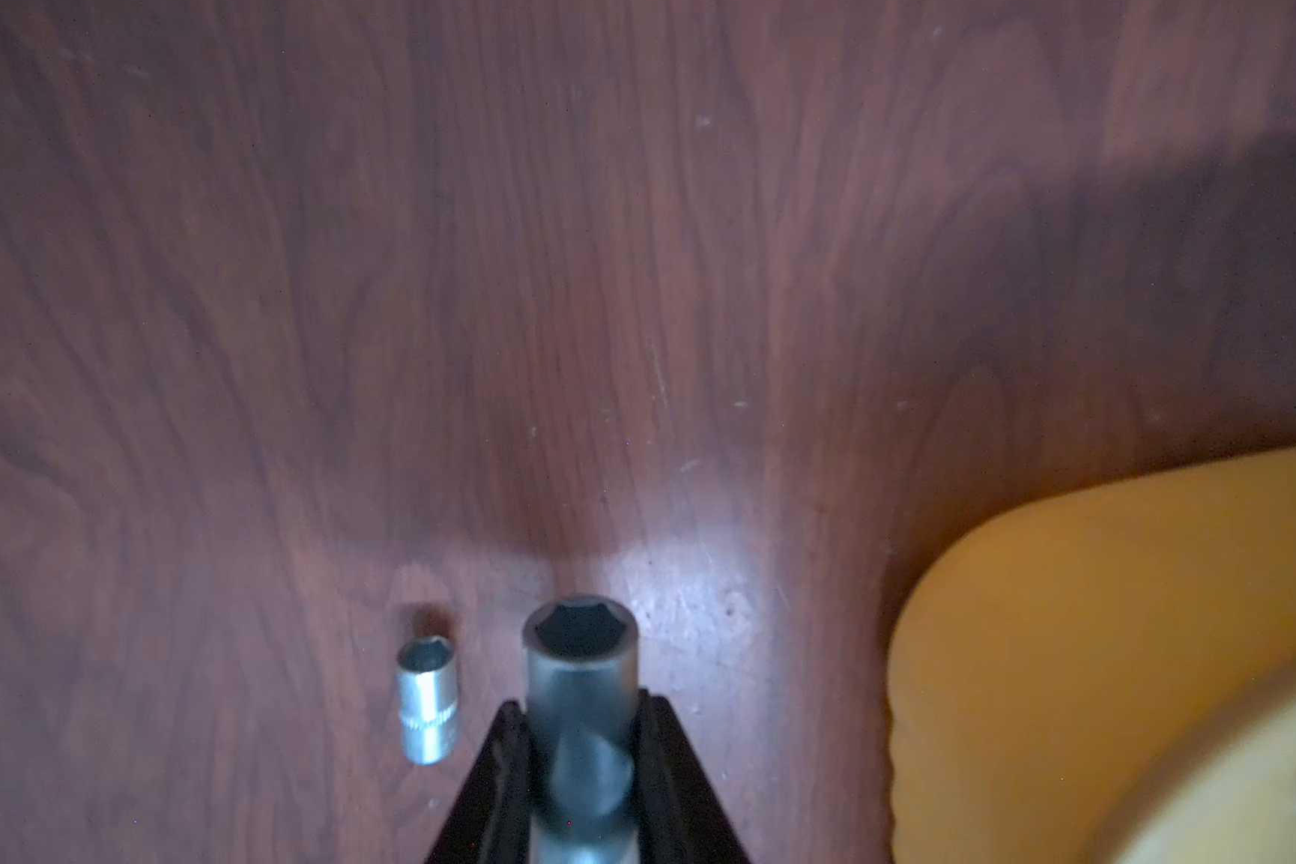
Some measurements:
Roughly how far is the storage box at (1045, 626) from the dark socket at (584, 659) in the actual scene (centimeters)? 8.0 cm
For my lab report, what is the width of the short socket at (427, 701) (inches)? 0.5 in
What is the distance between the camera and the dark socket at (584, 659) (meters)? 0.077 m
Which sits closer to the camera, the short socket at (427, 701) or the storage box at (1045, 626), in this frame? the storage box
